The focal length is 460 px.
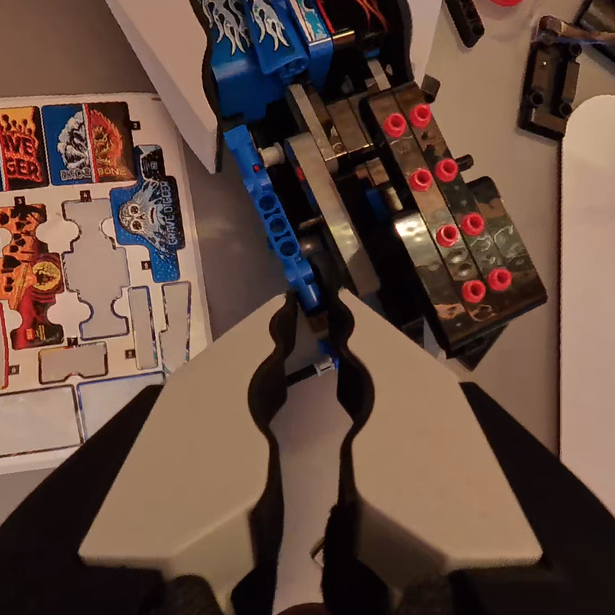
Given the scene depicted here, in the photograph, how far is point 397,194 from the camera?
0.131m

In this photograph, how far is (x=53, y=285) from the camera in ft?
0.602

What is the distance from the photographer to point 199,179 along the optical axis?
0.200m

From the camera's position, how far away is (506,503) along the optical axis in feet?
0.224

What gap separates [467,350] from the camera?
0.131 m

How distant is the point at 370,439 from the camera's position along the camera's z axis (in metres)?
0.080

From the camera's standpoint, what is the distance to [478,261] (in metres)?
0.122

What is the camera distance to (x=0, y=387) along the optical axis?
6.87 inches
